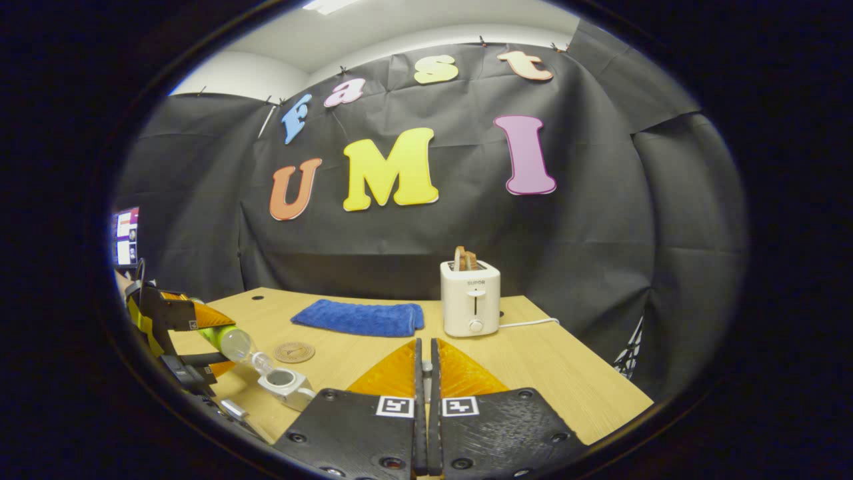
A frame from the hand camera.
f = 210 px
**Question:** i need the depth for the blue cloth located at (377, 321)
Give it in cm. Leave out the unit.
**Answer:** 50.1

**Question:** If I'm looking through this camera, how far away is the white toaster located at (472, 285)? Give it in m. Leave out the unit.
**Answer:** 0.403

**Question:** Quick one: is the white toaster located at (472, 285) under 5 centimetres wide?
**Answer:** no

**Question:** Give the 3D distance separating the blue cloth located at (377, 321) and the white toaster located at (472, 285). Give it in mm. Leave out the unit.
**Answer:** 267

